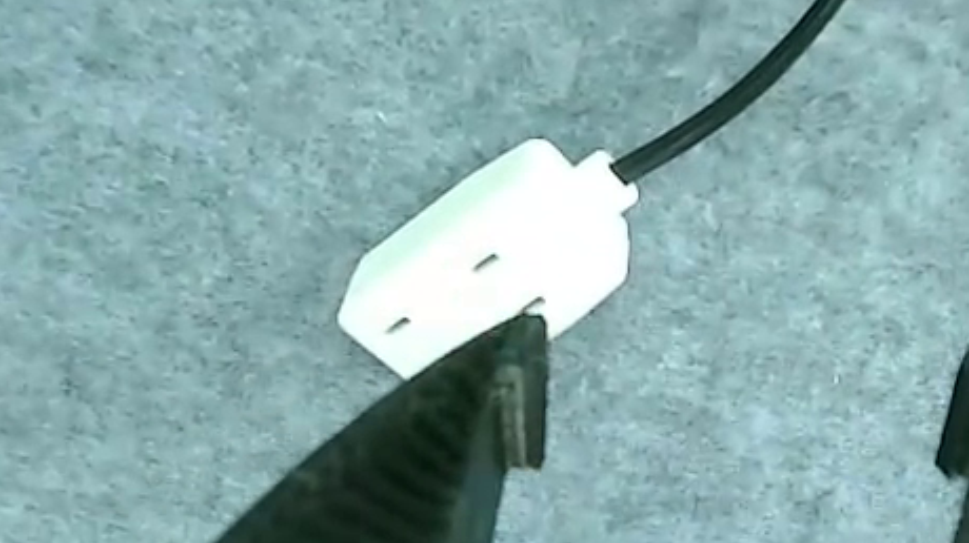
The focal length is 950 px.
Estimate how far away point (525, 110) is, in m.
0.176
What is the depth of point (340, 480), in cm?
9.5
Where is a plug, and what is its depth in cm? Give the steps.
Position in the image: (527, 236)
Opposite edges: (380, 356), (617, 177)
Span in the image = sqrt((617 - 380)**2 + (356 - 177)**2) = 297 px
Physical span ~ 5.4 cm
Depth = focal length * physical span / span in the image = 950 * 5.4 / 297 = 17.3 cm
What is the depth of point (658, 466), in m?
0.208
